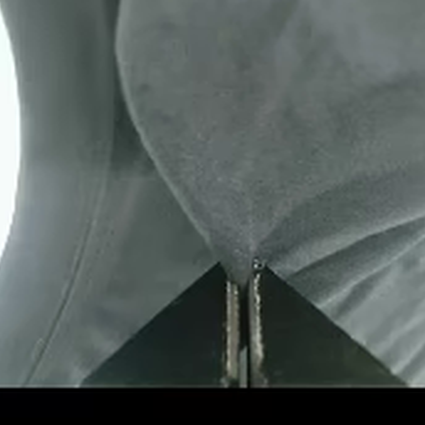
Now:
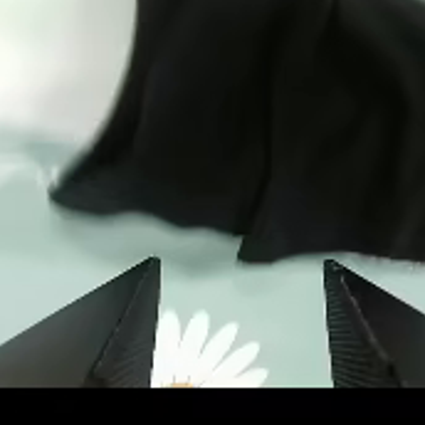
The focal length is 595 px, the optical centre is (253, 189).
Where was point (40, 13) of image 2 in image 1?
out of view
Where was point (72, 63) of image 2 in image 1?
out of view
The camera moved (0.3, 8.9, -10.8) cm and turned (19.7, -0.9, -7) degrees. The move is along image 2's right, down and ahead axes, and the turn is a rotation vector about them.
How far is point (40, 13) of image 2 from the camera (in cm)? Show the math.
Match in image 1: out of view, so can't triangulate
Depth ~ 26.1 cm
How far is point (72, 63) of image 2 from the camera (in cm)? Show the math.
Match in image 1: out of view, so can't triangulate
Depth ~ 27.1 cm
